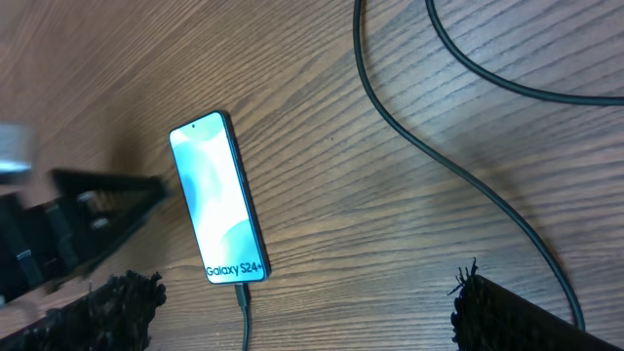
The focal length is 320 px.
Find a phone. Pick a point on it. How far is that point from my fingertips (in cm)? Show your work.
Where the fingertips would meet: at (308, 290), depth ≈ 9.5 cm
Phone: at (207, 154), depth ≈ 29.3 cm
Forward = object depth − fingertip depth = 29.3 − 9.5 = 19.8 cm
Right of the fingertips ≈ -9.4 cm
Down from the fingertips ≈ -5.3 cm
Straight-line distance = √(forward² + right² + down²) = √(19.8² + (-9.4)² + (-5.3)²) = 22.5 cm
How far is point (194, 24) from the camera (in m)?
0.292
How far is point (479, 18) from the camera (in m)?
0.194
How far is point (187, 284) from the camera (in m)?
0.340
